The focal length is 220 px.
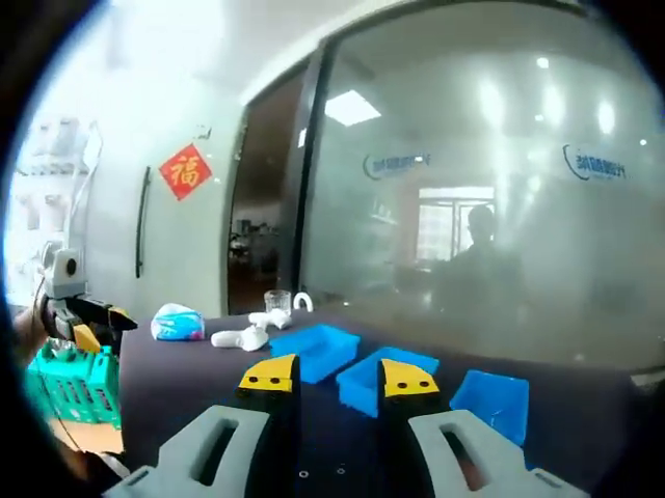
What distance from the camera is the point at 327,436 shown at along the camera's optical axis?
0.218 metres

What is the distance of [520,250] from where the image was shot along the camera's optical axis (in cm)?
41.3

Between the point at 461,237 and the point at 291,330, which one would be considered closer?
the point at 461,237

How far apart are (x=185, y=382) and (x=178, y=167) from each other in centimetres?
156.6

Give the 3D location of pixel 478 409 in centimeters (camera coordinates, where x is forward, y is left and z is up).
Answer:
(24.7, -22.2, -25.2)

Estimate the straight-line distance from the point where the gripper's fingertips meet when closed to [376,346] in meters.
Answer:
0.452

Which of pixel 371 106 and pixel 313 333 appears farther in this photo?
pixel 371 106

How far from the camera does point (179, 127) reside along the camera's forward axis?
1.095 metres

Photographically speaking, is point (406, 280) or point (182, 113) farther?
point (182, 113)

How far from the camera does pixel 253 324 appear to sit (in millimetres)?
592

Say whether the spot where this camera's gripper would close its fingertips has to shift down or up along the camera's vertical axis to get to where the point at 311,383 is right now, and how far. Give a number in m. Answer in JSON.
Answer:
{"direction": "down", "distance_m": 0.170}

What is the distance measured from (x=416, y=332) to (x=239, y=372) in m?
0.483

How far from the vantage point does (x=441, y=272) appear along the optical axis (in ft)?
1.814

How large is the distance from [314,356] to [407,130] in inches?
27.38

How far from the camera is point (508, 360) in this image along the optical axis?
39.6cm

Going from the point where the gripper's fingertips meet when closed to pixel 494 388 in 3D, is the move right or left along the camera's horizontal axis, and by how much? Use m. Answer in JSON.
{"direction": "right", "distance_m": 0.240}

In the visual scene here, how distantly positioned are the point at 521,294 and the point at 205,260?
5.865ft

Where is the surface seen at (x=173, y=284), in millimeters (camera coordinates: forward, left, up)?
(1252, 1252, -207)

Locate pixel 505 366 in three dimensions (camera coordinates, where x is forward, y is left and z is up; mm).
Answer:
(370, -384, -262)

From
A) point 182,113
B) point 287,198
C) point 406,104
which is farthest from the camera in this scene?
point 182,113

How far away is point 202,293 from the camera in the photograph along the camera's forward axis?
141.2cm

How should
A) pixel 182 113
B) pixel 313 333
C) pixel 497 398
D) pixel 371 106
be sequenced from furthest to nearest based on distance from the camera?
pixel 182 113 > pixel 371 106 > pixel 313 333 > pixel 497 398

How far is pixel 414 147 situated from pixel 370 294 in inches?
19.05

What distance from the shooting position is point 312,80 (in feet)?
2.781

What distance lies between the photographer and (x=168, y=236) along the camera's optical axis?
120.4cm

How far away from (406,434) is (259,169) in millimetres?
1476

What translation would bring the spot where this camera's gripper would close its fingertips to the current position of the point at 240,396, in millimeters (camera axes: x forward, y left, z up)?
(-67, 48, 5)
